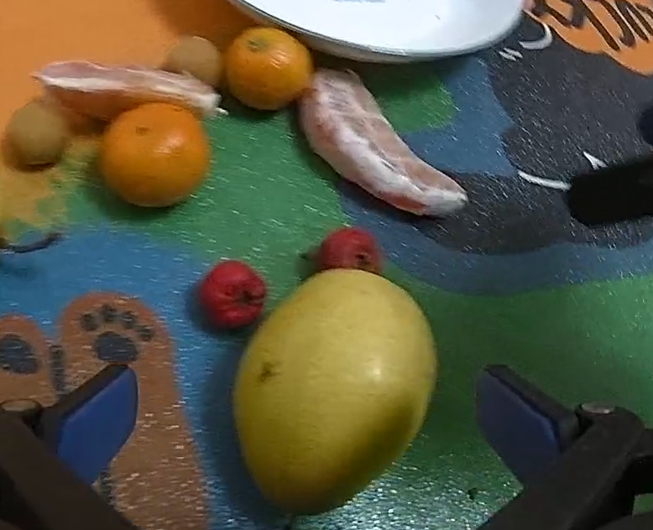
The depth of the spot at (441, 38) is 0.33 meters.
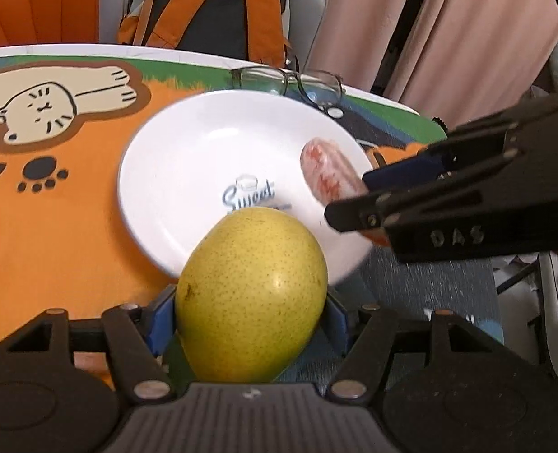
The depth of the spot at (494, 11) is 1.06 meters.
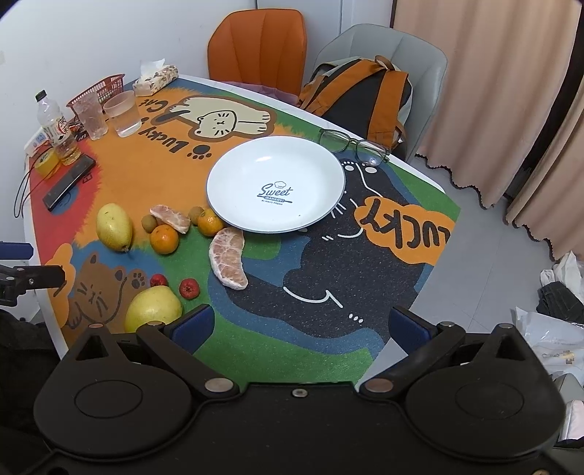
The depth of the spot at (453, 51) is 0.97 meters.
